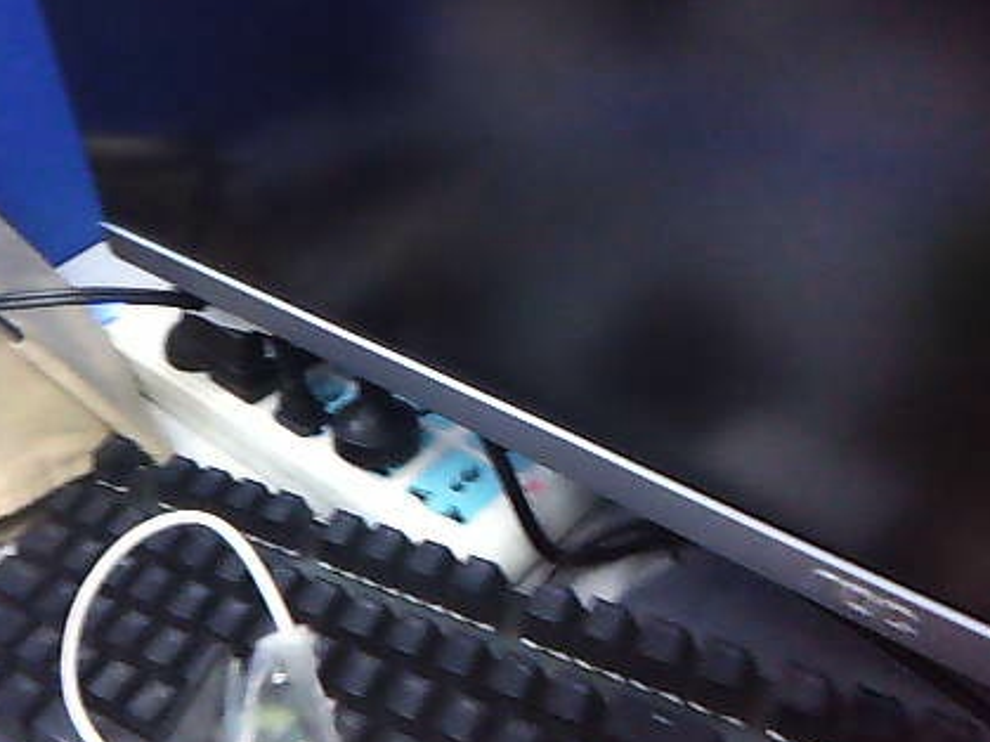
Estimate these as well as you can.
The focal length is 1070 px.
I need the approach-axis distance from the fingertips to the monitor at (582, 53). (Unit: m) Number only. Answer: 0.153
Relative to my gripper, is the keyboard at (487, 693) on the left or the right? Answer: right
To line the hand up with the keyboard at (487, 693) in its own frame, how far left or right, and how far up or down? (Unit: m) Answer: 0.052 right and 0.223 down
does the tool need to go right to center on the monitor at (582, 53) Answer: yes
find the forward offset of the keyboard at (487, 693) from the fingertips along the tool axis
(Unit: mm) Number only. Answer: 158
